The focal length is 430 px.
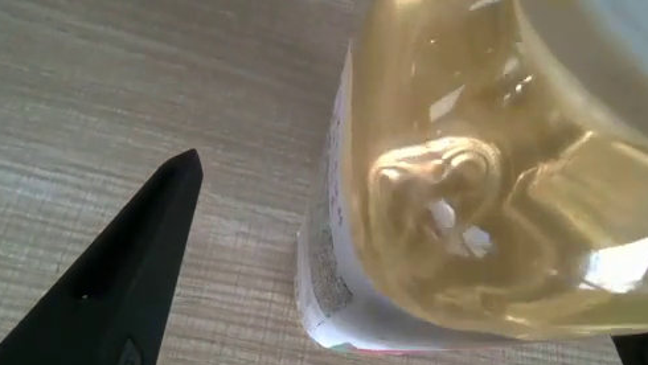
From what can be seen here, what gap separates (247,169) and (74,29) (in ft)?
0.360

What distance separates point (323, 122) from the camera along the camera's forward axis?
0.222 metres

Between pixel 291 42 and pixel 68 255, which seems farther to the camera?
pixel 291 42

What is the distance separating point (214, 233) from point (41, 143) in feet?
0.283

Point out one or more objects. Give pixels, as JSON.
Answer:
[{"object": "bottle", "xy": [509, 146]}]

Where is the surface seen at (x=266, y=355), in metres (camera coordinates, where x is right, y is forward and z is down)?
(-0.024, 0.184, 0.073)

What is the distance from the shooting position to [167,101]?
21.0 centimetres

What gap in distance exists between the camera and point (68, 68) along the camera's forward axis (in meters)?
0.205

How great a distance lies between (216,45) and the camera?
0.223 metres

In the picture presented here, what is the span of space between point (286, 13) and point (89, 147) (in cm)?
12.1

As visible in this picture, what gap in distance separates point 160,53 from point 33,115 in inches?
2.51

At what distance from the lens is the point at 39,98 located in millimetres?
198

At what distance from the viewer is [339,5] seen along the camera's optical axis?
24.3 centimetres

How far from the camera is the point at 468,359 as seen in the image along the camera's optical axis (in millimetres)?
197

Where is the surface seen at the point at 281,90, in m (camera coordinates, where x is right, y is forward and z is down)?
(-0.022, 0.223, -0.048)

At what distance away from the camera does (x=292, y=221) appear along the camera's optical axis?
0.204 metres

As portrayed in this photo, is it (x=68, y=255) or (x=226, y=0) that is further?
(x=226, y=0)
